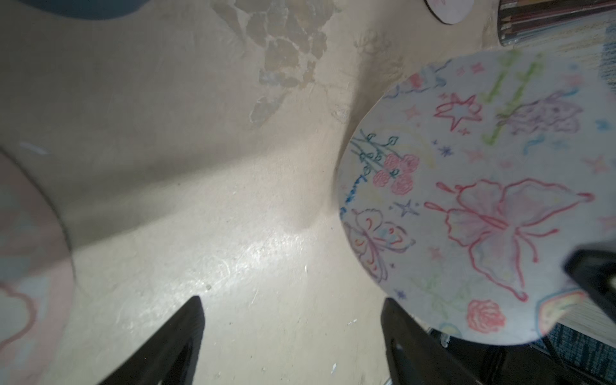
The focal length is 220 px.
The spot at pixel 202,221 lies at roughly 13.8 cm from the camera.
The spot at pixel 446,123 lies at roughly 15.3 cm from the camera.
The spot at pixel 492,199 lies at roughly 13.4 cm from the camera.
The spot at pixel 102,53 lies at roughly 10.2 cm from the camera.
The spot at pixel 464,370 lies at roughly 6.0 cm from the camera.
